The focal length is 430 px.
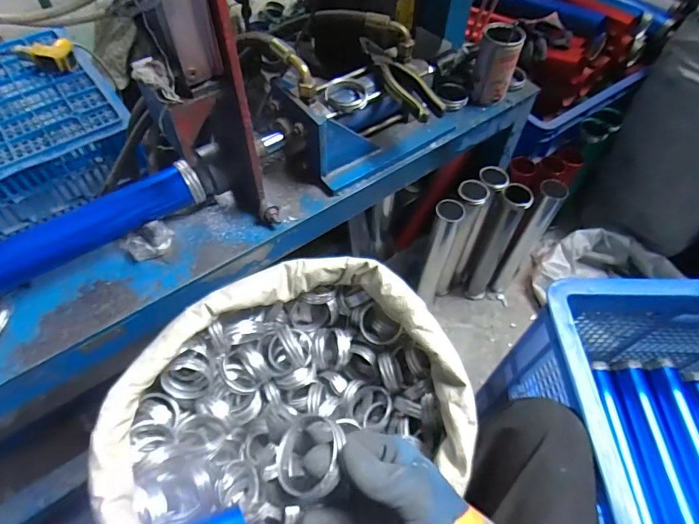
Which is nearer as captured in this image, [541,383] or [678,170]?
[541,383]

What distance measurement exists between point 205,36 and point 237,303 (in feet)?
0.929

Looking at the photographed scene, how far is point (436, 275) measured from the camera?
988 millimetres

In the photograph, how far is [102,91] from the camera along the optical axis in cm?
92.5

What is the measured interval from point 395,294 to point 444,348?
3.44 inches

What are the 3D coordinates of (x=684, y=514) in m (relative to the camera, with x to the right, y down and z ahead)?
(0.485, 0.366, 0.629)

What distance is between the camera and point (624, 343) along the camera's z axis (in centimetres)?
70.0

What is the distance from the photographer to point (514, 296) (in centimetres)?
112.2

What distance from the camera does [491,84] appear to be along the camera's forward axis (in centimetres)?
72.4

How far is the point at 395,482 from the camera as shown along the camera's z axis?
305 millimetres

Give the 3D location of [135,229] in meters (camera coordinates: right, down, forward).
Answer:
(-0.270, -0.041, 0.548)

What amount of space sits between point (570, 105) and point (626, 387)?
573mm

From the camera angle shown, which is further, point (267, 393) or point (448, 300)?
point (448, 300)

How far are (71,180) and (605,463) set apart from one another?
3.340 ft

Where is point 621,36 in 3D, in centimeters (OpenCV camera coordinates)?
(60.2, -49.8, 96.0)

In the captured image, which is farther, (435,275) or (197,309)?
(435,275)

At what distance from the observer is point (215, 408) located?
0.524 meters

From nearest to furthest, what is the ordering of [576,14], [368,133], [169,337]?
1. [169,337]
2. [368,133]
3. [576,14]

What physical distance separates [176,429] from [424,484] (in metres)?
0.337

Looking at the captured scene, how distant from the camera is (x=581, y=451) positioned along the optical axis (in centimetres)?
45.5

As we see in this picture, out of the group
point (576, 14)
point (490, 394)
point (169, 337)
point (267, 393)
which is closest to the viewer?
point (169, 337)

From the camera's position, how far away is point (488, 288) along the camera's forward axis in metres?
1.131

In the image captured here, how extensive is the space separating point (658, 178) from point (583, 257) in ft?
0.817
